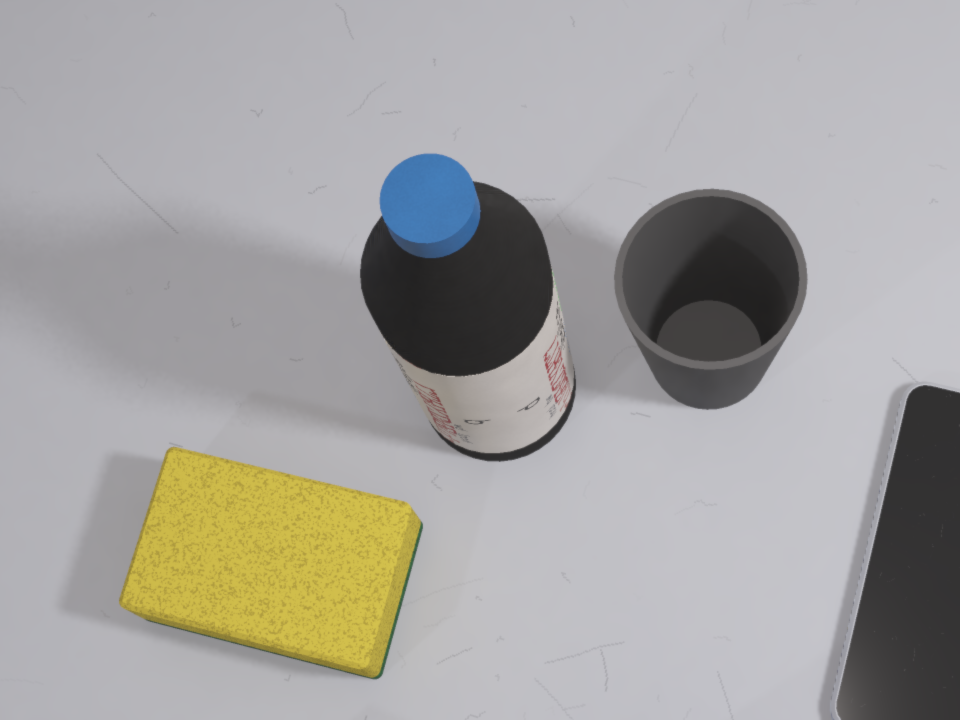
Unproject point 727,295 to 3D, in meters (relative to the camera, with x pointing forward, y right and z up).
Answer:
(0.731, 0.102, 0.027)

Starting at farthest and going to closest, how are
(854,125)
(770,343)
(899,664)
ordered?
(854,125) > (899,664) > (770,343)

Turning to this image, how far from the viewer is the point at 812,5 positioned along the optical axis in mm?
778

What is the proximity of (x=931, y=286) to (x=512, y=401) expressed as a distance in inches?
7.77

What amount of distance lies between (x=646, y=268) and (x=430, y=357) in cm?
12.5

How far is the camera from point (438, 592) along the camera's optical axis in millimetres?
720

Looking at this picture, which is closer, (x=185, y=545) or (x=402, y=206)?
(x=402, y=206)

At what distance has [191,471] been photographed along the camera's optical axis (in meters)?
0.710

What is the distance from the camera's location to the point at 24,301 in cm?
78.0

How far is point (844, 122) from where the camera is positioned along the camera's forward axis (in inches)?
29.92

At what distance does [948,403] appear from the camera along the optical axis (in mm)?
710

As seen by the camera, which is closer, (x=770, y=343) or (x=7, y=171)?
(x=770, y=343)

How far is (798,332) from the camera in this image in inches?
28.93

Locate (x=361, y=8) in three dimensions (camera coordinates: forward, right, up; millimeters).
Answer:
(804, -54, 160)

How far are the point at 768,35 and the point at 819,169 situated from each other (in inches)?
2.65

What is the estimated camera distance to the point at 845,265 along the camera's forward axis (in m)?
0.741

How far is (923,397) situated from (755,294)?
79 millimetres

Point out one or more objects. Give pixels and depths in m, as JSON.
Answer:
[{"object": "bottle", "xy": [469, 309], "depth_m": 0.579}, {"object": "cup", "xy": [710, 293], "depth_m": 0.733}]
